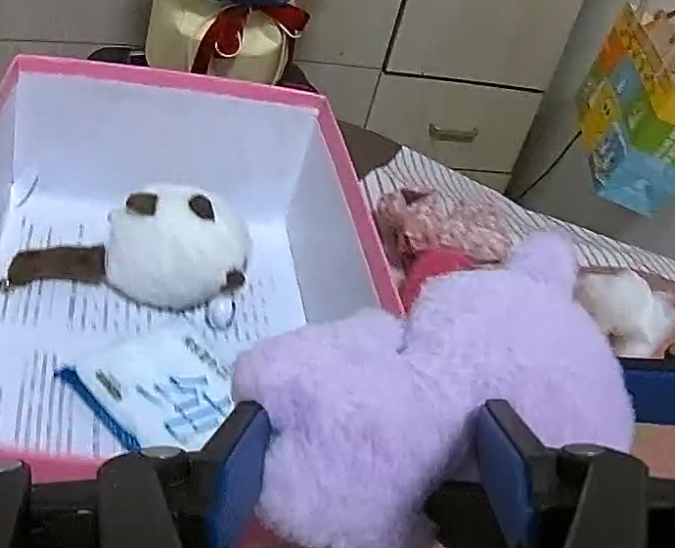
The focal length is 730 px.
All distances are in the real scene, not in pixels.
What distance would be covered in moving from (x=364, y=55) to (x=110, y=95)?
809mm

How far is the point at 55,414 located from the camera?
13.77 inches

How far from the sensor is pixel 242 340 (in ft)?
1.41

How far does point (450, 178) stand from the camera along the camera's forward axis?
2.277ft

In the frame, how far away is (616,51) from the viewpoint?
1008 mm

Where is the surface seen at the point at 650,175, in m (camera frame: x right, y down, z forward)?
(0.431, -0.134, 0.939)

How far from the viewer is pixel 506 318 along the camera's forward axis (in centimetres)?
16.8

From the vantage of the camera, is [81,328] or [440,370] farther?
[81,328]

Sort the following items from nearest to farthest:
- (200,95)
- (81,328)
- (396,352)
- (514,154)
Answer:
(396,352), (81,328), (200,95), (514,154)

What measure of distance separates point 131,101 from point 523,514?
15.62 inches

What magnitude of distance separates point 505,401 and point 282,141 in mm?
355

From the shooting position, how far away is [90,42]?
3.381ft

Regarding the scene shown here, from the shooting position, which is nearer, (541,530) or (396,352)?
(541,530)

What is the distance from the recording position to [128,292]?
1.364 ft

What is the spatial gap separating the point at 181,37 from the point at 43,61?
19.16 inches

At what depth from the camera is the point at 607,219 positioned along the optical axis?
3.877 ft

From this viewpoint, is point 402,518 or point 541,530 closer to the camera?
point 541,530

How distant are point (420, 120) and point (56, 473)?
1161 mm

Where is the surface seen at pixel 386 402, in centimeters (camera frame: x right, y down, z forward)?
(1.0, 2.6, 14.8)

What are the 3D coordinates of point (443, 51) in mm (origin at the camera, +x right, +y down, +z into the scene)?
(181, -383, 1210)

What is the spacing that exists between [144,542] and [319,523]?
0.07 metres

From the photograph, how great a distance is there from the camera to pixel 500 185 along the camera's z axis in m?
1.46

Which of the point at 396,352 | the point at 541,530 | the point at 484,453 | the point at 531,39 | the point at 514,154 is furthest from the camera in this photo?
the point at 514,154
